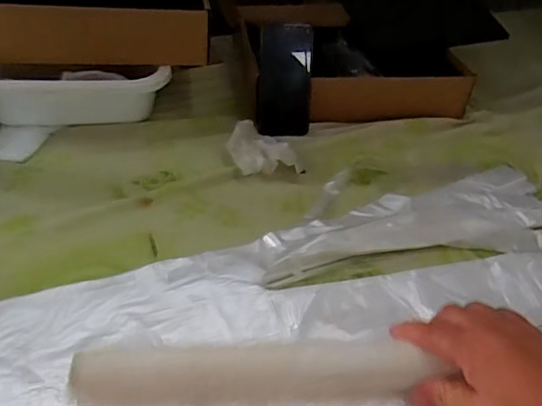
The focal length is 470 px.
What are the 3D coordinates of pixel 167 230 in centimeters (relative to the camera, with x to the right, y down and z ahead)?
(-12.2, 3.3, 55.5)

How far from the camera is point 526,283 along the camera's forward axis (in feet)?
1.618

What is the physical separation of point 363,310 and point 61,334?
0.925ft

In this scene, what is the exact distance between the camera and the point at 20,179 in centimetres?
59.9

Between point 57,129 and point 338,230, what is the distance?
1.485 feet

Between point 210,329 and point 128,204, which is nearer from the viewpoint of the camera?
point 210,329

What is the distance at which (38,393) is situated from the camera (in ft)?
1.246

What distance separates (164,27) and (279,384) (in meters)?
0.520

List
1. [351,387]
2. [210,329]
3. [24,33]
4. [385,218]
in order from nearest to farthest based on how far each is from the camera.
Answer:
1. [351,387]
2. [210,329]
3. [385,218]
4. [24,33]

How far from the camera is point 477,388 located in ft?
1.135

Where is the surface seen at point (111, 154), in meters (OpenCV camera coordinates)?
(-0.223, -0.068, 0.662)

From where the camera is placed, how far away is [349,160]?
70.7cm

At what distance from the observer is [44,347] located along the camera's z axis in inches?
16.24

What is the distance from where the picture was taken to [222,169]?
65.3 centimetres

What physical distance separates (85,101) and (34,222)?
8.86 inches

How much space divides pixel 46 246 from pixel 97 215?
0.220 feet

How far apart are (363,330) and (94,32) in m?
0.545

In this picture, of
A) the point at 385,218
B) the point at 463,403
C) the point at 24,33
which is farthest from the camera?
the point at 24,33

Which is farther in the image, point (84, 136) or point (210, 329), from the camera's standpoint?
point (84, 136)

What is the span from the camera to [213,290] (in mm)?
473

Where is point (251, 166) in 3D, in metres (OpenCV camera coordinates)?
(-0.026, -0.049, 0.635)

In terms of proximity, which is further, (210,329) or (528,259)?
(528,259)

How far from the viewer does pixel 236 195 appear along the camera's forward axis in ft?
1.995
